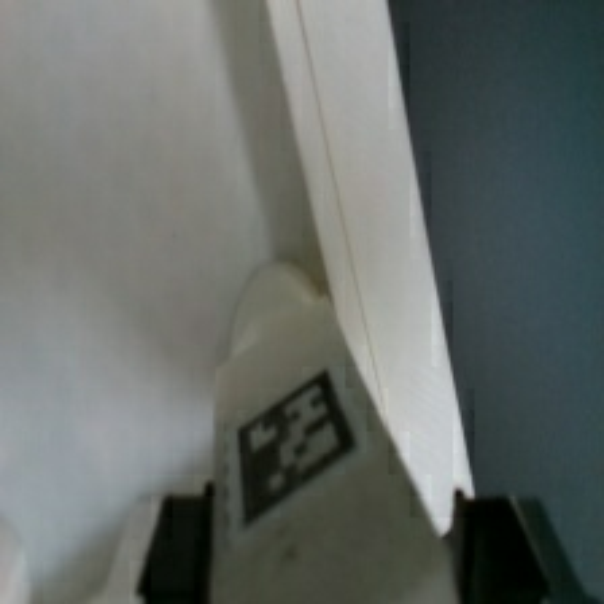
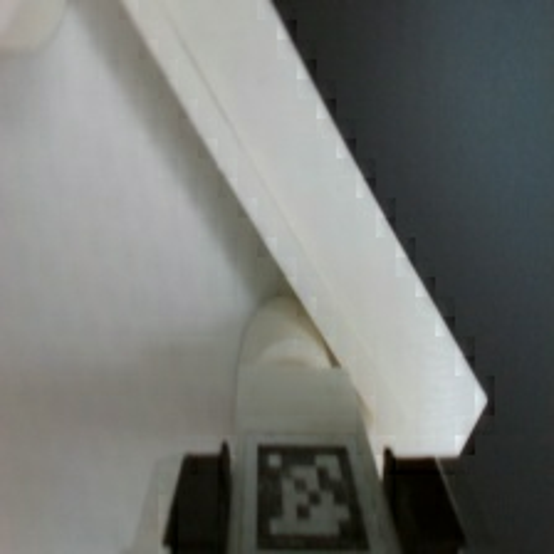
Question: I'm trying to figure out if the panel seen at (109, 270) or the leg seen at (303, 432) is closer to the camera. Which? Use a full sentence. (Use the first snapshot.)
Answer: Of the panel seen at (109, 270) and the leg seen at (303, 432), nearest the camera position is the leg.

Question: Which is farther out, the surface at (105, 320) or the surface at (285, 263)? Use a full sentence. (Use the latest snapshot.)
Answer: Depth comparison of the surface at (105, 320) and the surface at (285, 263): the farther is the surface at (105, 320).

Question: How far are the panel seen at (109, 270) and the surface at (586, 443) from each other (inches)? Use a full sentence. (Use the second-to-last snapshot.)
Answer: The panel seen at (109, 270) and the surface at (586, 443) are 7.0 inches apart.

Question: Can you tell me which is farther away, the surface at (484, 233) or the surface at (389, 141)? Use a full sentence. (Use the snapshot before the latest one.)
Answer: Looking at the surface at (484, 233) and the surface at (389, 141), the one further back is the surface at (484, 233).

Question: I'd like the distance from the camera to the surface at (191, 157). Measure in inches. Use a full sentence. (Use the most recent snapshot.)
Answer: The surface at (191, 157) appears at a camera distance of 5.2 inches.

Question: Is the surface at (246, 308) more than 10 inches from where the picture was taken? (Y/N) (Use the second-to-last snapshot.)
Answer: N

